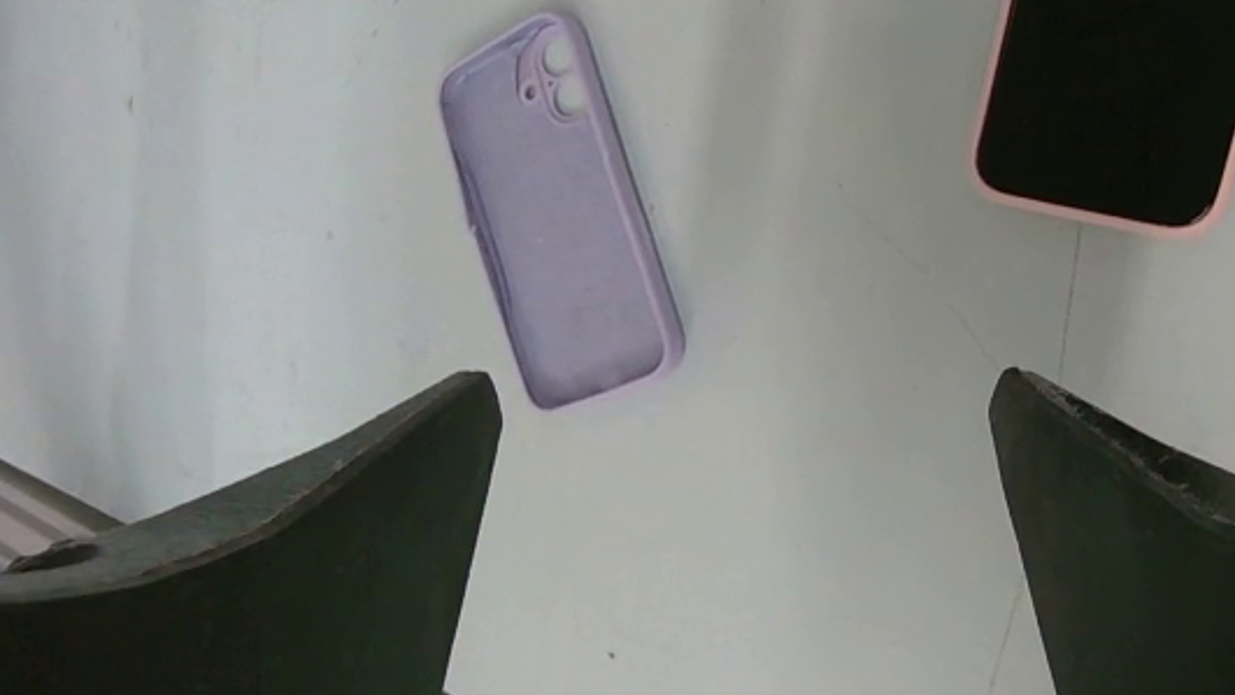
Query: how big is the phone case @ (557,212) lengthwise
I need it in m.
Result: 0.154m.
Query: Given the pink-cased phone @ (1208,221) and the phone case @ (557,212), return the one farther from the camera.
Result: The phone case.
